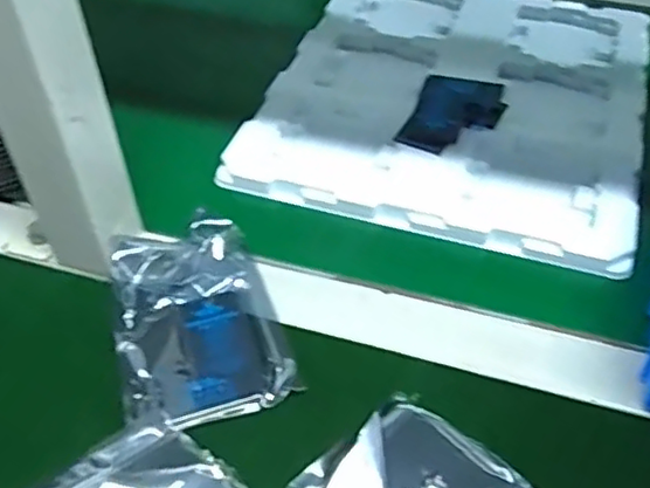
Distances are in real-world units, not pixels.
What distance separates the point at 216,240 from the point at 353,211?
0.092 m

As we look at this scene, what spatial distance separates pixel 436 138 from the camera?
0.515 m

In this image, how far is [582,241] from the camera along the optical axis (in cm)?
44.9

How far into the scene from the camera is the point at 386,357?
397 mm

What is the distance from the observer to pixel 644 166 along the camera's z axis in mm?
499

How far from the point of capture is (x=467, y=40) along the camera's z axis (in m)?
0.620

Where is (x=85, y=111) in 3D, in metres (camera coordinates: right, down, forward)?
(-0.124, -0.068, 0.377)

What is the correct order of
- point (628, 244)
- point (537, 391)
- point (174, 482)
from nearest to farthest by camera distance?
point (174, 482), point (537, 391), point (628, 244)

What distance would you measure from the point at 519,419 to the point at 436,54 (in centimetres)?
34.6

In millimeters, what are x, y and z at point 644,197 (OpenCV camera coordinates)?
(217, -32, 481)

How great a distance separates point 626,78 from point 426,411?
36.0 cm

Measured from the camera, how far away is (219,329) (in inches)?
16.11

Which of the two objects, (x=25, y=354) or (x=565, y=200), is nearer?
(x=25, y=354)

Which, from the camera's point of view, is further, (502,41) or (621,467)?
(502,41)

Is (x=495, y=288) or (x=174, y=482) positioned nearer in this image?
(x=174, y=482)

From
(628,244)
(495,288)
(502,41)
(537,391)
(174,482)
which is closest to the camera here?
(174,482)

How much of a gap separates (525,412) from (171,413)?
184mm

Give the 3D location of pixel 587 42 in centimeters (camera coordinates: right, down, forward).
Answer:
(22.9, -17.5, 61.9)

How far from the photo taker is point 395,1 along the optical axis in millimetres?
675

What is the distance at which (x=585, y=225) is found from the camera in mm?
460

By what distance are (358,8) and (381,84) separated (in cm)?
11.0

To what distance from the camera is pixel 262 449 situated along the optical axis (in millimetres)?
357

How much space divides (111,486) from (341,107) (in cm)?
34.6
